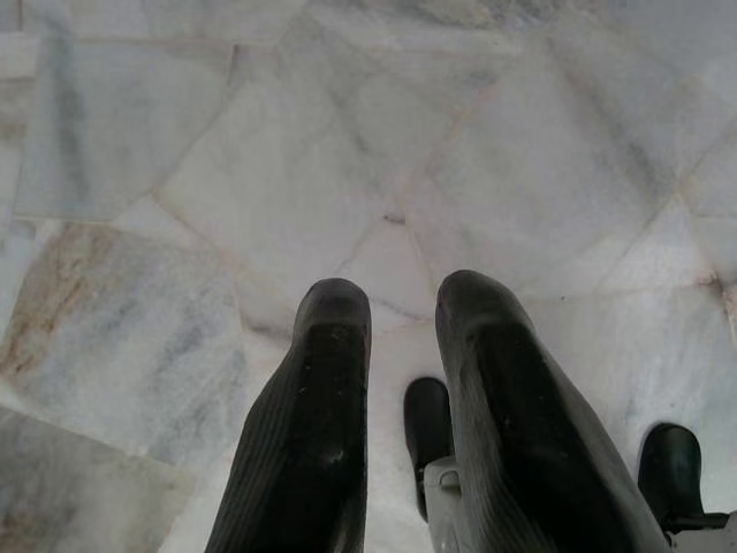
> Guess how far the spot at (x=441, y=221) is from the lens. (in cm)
68.7cm
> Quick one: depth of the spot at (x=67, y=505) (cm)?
69.5cm
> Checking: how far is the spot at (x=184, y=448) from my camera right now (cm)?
68.3cm
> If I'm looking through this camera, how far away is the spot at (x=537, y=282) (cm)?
66.5cm
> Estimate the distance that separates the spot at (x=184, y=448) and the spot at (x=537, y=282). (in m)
0.566m
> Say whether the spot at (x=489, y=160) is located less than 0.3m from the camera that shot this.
No
